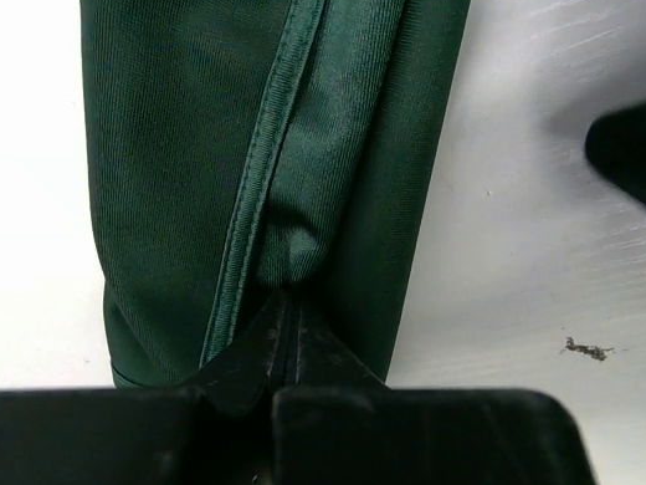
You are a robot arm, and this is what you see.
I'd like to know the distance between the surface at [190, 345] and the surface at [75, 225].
About 62 mm
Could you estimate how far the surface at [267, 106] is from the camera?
About 117 mm
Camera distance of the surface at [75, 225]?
About 162 mm
